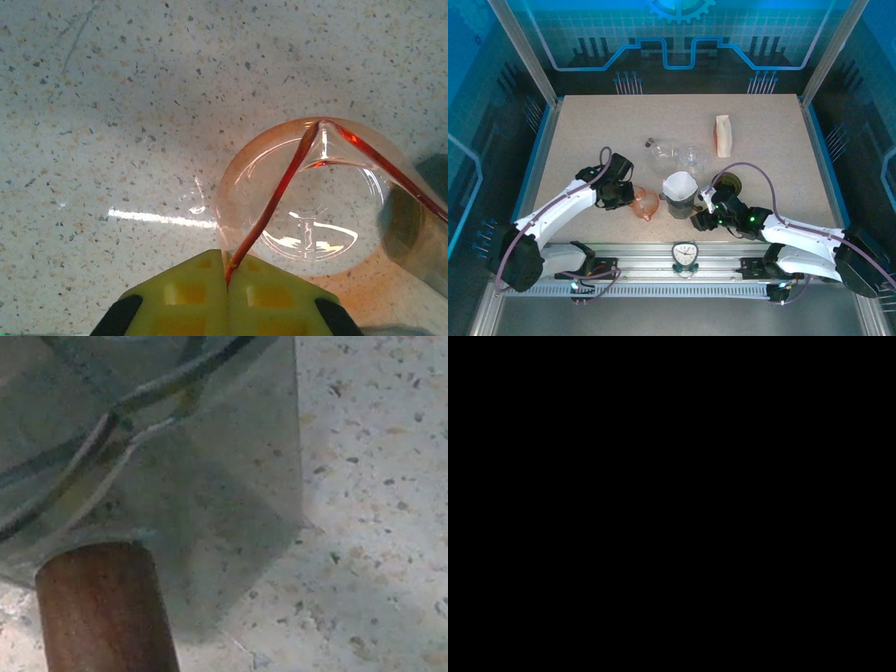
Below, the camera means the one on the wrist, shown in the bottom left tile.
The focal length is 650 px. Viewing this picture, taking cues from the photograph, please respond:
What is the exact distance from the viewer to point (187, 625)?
156 mm

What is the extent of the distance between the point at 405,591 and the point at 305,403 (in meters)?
0.05

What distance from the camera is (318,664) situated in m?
0.15

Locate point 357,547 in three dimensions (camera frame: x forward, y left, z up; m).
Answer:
(0.158, -0.031, -0.011)

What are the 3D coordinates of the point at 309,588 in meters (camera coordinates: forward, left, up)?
(0.156, -0.019, -0.020)

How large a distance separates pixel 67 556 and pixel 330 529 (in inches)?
3.48

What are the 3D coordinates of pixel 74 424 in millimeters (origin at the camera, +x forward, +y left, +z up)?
(67, 16, 8)

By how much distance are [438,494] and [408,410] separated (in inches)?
0.90

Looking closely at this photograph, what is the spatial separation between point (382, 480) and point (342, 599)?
0.101 feet

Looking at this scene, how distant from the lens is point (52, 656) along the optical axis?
8.0 centimetres

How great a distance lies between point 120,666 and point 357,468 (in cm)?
10.2

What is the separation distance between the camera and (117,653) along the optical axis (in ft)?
0.25

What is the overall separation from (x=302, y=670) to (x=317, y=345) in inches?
3.30

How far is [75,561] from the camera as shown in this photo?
84 mm

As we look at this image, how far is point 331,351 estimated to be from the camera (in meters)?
0.17

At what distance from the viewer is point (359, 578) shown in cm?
15.6

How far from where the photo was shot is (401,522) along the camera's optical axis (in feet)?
0.52

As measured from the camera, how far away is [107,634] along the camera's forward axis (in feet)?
0.26
